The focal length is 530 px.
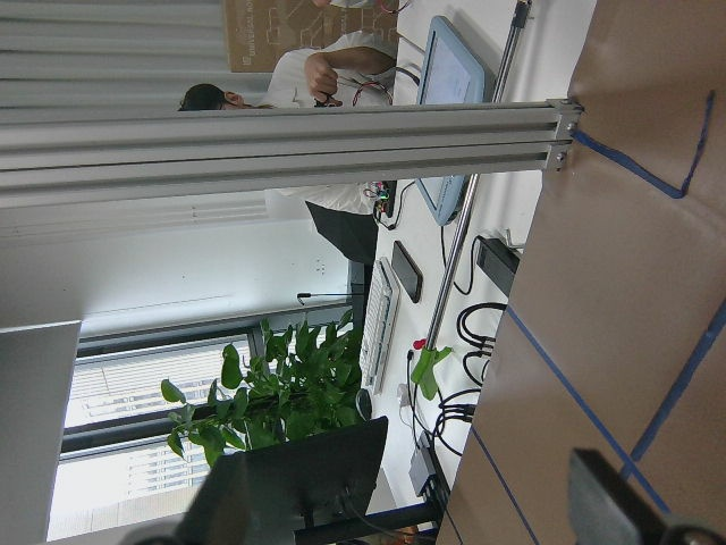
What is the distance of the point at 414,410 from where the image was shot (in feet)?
4.072

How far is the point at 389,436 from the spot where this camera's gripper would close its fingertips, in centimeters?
140.4

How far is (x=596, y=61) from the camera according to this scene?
479mm

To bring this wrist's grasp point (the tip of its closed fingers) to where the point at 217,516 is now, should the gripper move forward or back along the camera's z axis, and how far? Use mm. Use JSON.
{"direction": "back", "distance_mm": 43}

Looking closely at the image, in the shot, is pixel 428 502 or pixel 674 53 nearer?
pixel 674 53

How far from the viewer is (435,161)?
1.591 feet

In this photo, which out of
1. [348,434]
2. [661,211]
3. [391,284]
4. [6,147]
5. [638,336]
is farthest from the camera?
[391,284]

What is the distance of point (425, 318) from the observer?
1136 mm

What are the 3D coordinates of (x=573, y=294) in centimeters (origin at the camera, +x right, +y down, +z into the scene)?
(21.7, 2.3, 55.1)

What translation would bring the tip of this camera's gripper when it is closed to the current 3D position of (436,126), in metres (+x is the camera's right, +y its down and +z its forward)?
(0.050, -0.186, 0.304)

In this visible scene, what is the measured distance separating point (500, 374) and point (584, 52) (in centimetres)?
41.0

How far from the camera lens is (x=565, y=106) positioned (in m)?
0.497

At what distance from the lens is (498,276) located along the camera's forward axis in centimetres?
78.0

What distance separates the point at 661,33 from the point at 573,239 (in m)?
0.201

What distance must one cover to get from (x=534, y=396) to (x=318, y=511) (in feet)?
2.271

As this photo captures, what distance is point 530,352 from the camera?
0.642 meters

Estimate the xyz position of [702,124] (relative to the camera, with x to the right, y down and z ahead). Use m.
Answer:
(0.249, -0.109, 0.387)

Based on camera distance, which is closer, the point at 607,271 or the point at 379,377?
the point at 607,271

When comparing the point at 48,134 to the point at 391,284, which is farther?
the point at 391,284

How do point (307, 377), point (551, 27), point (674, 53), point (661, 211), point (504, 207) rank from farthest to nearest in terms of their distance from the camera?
point (307, 377)
point (504, 207)
point (551, 27)
point (661, 211)
point (674, 53)

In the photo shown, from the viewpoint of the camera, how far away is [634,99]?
44.4 cm

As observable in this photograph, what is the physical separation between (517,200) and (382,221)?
0.591m

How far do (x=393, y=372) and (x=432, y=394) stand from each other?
1.215ft

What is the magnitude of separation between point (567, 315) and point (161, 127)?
434mm

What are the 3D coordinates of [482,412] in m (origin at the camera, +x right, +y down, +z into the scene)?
(0.173, 0.207, 0.780)

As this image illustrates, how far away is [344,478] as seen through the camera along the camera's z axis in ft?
3.588

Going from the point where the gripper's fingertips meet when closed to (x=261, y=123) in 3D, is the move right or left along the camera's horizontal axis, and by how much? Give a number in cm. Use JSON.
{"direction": "left", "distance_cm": 9.5}
